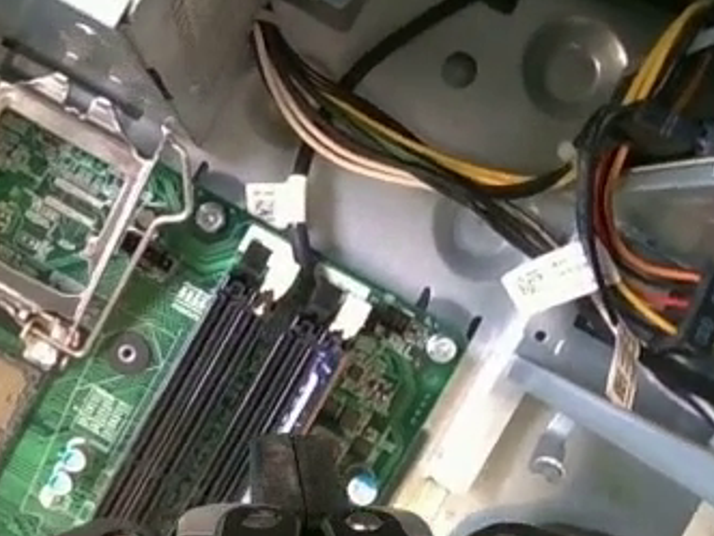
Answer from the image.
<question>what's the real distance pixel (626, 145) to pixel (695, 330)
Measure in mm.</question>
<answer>About 54 mm.</answer>
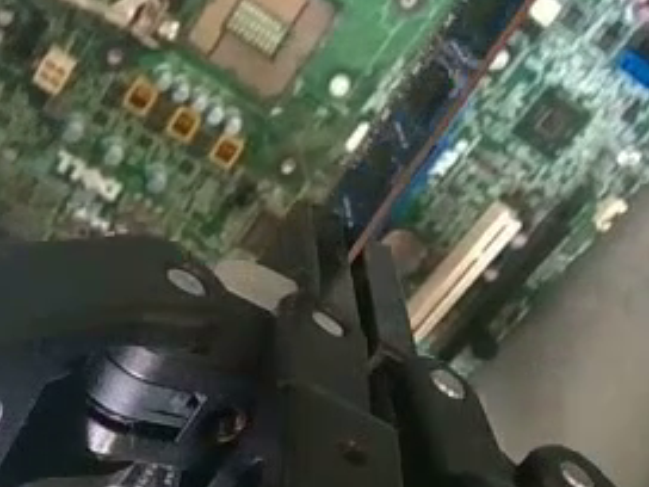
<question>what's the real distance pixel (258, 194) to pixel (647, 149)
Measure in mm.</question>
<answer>About 149 mm.</answer>
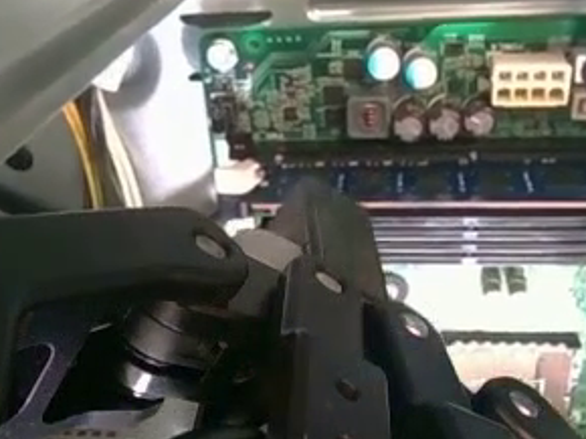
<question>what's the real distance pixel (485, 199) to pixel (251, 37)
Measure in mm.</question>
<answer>About 74 mm.</answer>
